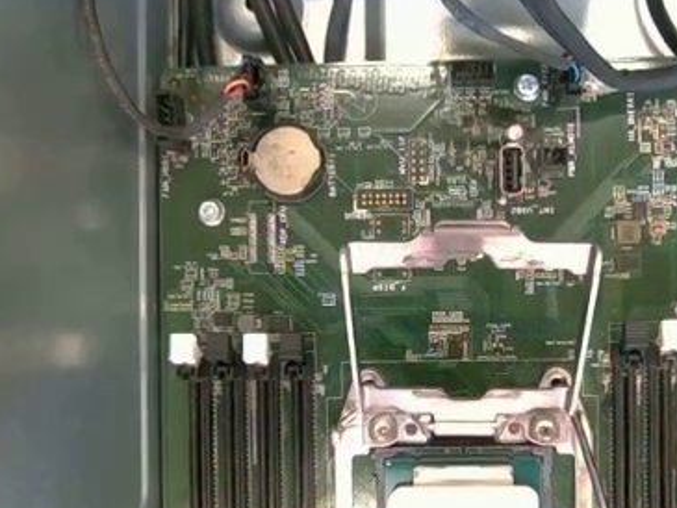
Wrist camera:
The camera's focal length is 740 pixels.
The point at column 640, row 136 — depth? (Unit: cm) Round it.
The distance from the camera to the point at column 640, row 136 is 21 cm.
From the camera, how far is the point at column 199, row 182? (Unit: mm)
The distance from the camera to the point at column 199, row 182 is 228 mm.
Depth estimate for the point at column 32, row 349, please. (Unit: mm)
Measured from the camera, the point at column 32, row 349 is 165 mm away.
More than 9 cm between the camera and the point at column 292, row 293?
yes
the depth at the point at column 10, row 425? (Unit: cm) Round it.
The point at column 10, row 425 lies at roughly 16 cm from the camera.
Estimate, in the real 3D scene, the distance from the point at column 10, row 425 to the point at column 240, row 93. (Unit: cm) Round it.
The actual distance between the point at column 10, row 425 and the point at column 240, row 93 is close to 10 cm.
